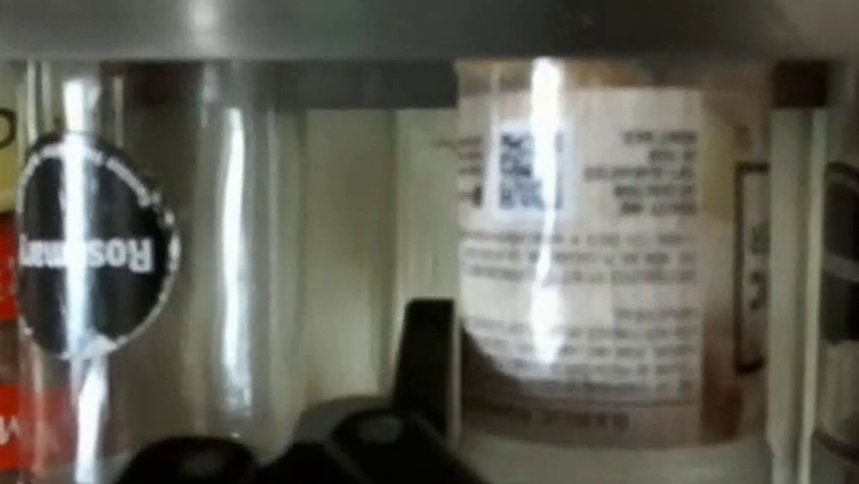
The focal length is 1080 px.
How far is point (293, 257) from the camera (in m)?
0.168
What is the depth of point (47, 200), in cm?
14.9
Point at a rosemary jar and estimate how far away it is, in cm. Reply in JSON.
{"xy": [157, 294], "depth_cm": 14.8}
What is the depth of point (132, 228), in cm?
14.6
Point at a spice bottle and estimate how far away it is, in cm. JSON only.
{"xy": [612, 264], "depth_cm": 13.4}
